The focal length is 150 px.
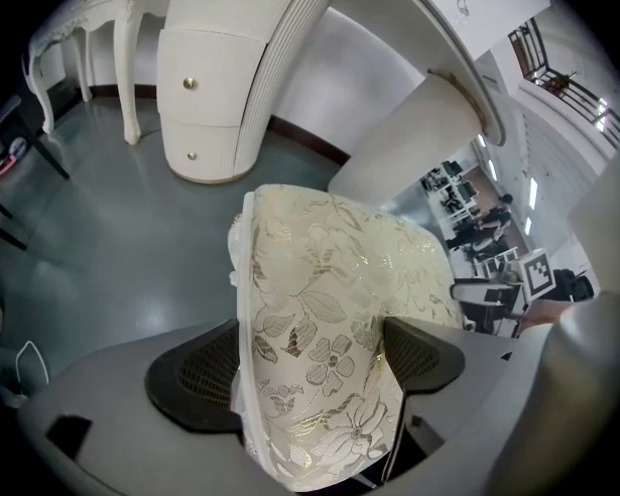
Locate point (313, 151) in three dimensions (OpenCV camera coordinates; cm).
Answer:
(1.8, -62.3, 89.3)

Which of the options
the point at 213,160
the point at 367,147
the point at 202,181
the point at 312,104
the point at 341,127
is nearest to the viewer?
the point at 213,160

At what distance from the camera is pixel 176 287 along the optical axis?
34.9cm

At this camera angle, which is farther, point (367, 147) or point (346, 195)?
point (346, 195)

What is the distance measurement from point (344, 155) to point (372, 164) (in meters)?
0.473

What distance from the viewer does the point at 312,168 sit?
0.818 metres

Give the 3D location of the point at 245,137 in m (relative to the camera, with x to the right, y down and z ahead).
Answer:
(-0.208, -0.355, 0.409)

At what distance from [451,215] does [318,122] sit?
6.188m

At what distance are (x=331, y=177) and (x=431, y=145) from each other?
57.6cm

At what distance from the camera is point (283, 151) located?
0.761m

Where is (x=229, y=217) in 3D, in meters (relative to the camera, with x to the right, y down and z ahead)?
(-0.285, -0.108, 0.501)

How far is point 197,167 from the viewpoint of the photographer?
1.344ft

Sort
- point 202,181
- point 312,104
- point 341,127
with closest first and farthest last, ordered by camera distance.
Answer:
point 202,181 → point 312,104 → point 341,127

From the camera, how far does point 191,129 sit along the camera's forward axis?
287 mm

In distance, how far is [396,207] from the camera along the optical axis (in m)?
1.258

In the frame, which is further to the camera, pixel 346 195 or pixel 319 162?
pixel 319 162

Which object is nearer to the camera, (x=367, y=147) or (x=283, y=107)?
(x=367, y=147)

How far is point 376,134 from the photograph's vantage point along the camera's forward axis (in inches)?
19.58

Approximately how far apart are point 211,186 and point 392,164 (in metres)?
0.694

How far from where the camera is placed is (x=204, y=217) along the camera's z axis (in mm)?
457

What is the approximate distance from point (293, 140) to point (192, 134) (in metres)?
0.682

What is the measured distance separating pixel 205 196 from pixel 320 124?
0.742 m

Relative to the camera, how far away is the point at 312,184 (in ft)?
2.518
